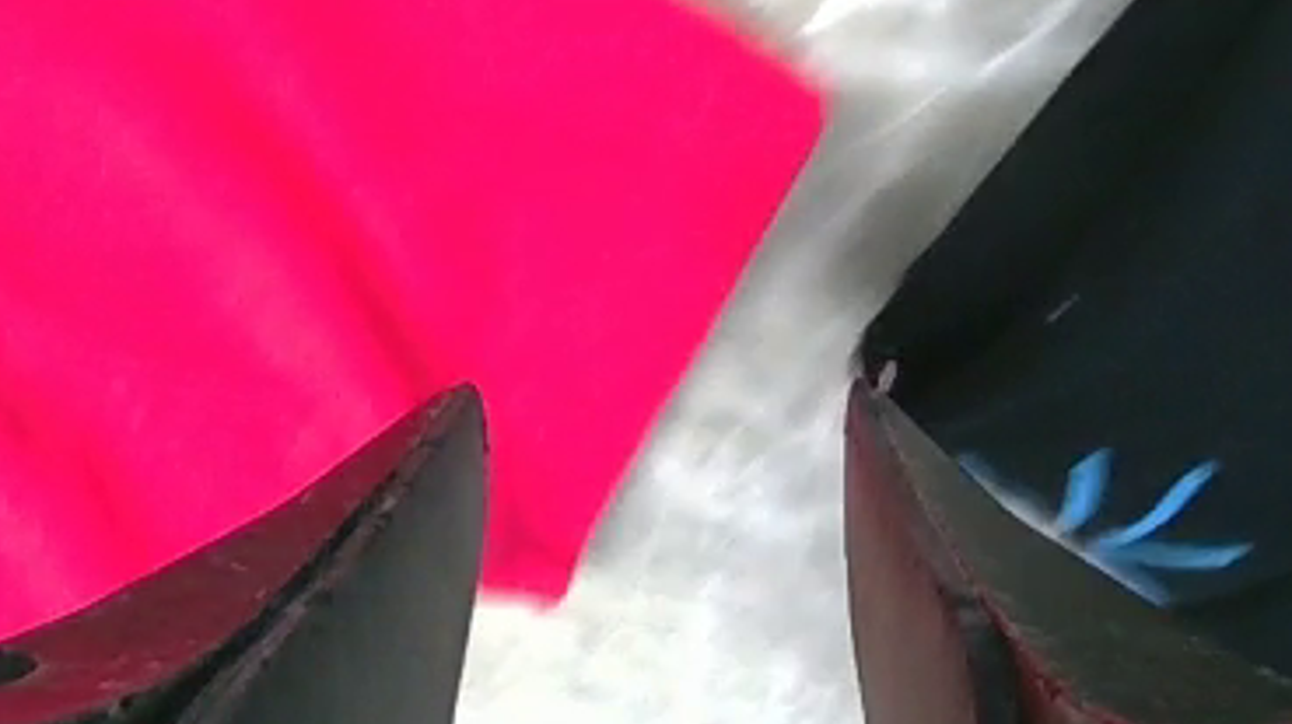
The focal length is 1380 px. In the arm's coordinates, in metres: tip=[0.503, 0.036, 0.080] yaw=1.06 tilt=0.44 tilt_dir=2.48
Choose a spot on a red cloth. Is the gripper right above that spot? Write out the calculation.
Red cloth: at (68, 120)
Where the gripper would land: (646, 199)
Offset right in the image: about -0.082 m
Offset up in the image: about 0.015 m
Image right, in the arm's axes = (cos(yaw), sin(yaw)) = (cos(1.06), sin(1.06)) = (0.489, 0.872)
Image up, in the arm's axes = (-sin(yaw), cos(yaw)) = (-0.872, 0.489)
Move = offset right * image right + offset up * image up = -0.082 * (0.489, 0.872) + 0.015 * (-0.872, 0.489) = (-0.053, -0.064) m
Target = tip + move = (0.503, 0.036) + (-0.053, -0.064) = (0.450, -0.028) m
Length of the move = sqrt((-0.053)^2 + (-0.064)^2) = 0.083 m
Lined up (within 0.02 m)? 0.083 >= 0.02, so no
